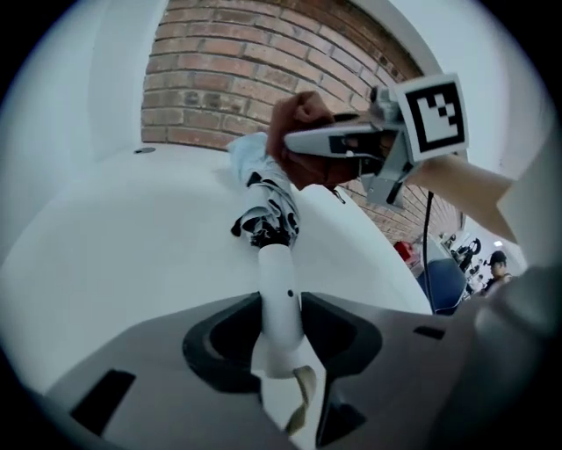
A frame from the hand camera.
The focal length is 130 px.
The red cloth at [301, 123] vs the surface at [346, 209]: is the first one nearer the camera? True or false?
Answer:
true
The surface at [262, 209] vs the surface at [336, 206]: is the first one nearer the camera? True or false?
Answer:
true
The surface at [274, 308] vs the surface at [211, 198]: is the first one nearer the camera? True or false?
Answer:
true
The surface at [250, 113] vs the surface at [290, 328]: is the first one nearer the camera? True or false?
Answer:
false
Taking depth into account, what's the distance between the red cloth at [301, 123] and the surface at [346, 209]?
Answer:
About 30.8 centimeters, straight-line.
